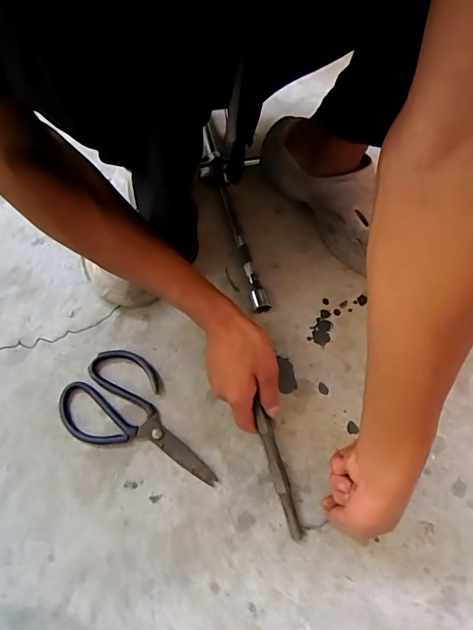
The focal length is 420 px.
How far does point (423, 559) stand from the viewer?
455 millimetres

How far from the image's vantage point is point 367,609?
1.405 ft

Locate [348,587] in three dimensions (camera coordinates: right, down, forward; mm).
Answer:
(116, 284, 436)

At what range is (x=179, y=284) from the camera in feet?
1.358

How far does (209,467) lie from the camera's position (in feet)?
1.533

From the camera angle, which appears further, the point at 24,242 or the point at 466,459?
the point at 24,242

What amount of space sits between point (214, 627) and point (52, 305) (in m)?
0.401

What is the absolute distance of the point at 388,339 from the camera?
0.288m

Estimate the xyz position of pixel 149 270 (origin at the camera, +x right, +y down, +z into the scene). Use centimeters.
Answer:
(-8.4, -4.3, 40.1)

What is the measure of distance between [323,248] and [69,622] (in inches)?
21.03

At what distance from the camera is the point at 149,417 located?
1.575 feet

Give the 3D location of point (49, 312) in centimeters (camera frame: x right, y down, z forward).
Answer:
(-23.6, -0.3, 52.9)

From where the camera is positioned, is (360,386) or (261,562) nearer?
(261,562)

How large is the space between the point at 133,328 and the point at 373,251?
0.344 m

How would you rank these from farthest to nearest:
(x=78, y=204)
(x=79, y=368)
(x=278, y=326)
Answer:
(x=278, y=326) → (x=79, y=368) → (x=78, y=204)

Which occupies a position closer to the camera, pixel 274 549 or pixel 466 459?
pixel 274 549

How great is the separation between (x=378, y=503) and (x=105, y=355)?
1.099 feet

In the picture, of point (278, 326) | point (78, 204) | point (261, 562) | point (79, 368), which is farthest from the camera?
point (278, 326)

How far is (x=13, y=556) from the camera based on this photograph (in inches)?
16.17

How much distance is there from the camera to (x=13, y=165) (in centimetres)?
32.3

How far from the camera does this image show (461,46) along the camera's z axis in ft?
0.628

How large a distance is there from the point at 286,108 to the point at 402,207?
61.1cm

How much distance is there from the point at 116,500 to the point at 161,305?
0.771ft
